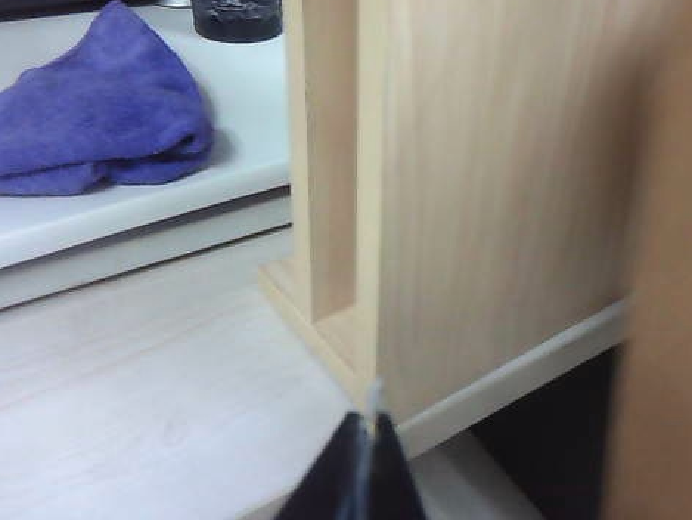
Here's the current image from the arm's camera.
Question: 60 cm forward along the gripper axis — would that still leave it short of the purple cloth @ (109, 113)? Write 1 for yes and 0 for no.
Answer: 0

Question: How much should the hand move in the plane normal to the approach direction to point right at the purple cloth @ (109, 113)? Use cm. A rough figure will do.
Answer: 16 cm to the left / 6 cm down

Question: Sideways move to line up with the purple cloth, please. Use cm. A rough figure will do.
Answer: 16 cm to the left

